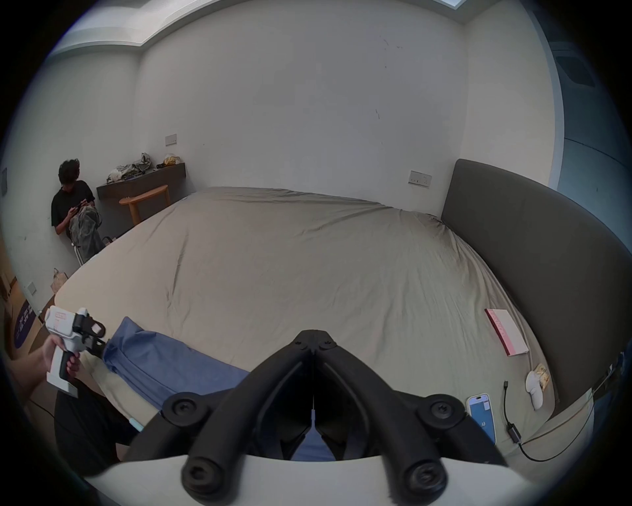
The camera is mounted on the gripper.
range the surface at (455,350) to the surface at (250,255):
70.9 centimetres.
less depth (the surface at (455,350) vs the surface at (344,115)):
The surface at (455,350).
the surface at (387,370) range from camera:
33.2 centimetres.
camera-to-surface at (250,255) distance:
63.9 centimetres.
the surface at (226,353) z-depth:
33.3 centimetres.
